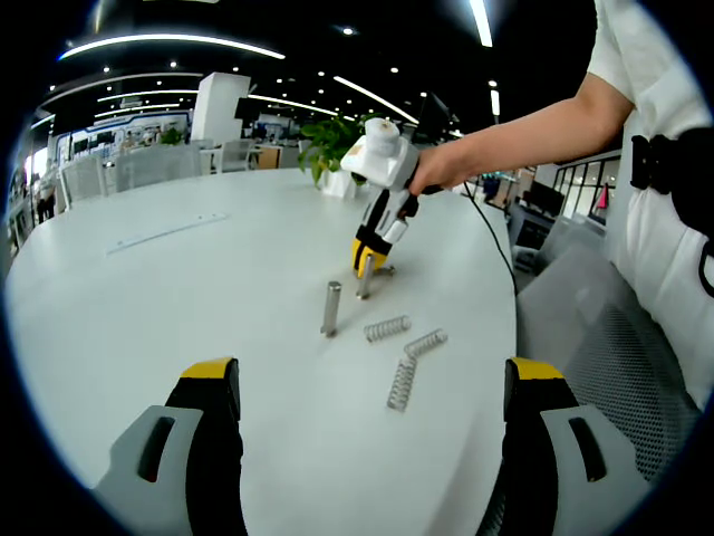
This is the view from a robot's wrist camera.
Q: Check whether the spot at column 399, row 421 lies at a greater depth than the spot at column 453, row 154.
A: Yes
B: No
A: B
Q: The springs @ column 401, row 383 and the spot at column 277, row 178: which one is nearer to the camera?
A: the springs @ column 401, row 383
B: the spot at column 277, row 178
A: A
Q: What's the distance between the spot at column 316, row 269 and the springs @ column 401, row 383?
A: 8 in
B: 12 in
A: A
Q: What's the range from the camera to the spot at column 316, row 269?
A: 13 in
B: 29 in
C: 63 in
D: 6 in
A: A
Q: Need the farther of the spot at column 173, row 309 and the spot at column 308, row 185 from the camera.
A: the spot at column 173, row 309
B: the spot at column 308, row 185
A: B
